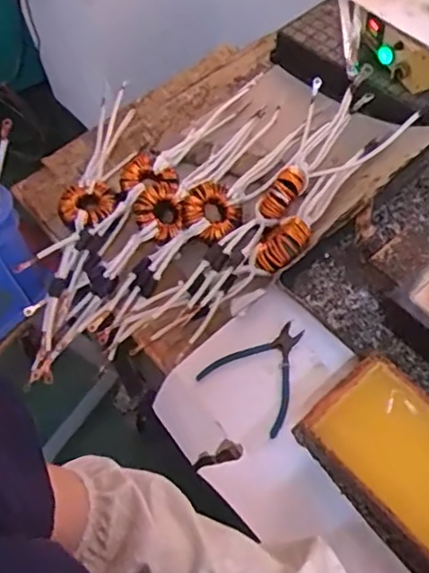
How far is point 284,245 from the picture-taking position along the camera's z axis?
2.637 feet

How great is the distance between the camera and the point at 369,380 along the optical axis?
2.209 feet

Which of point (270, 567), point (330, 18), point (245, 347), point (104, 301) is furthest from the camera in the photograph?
point (330, 18)

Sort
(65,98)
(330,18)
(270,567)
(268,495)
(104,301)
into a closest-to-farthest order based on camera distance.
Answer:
(270,567), (268,495), (104,301), (330,18), (65,98)

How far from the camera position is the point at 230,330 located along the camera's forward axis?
2.611 ft

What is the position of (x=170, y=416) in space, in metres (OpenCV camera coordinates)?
(-0.056, 0.165, 0.762)

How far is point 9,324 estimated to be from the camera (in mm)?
919

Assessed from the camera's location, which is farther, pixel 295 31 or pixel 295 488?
pixel 295 31

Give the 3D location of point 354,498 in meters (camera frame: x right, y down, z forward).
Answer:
(0.154, 0.232, 0.654)

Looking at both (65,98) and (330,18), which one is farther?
(65,98)

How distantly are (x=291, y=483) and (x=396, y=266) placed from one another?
11.60 inches

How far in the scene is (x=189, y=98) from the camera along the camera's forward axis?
3.596ft

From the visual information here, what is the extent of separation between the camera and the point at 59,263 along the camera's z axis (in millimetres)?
889

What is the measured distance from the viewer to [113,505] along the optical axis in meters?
0.428

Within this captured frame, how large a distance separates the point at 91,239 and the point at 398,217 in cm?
47.1

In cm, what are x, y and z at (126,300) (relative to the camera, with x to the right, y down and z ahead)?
(-12.6, 1.9, 85.4)

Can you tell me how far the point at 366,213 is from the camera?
836 mm

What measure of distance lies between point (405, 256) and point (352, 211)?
118 millimetres

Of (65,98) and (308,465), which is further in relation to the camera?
(65,98)

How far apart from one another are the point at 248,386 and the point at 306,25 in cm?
73.6

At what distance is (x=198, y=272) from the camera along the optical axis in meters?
0.816

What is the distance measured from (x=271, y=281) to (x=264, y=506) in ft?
0.946

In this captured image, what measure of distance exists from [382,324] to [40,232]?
1.852 feet
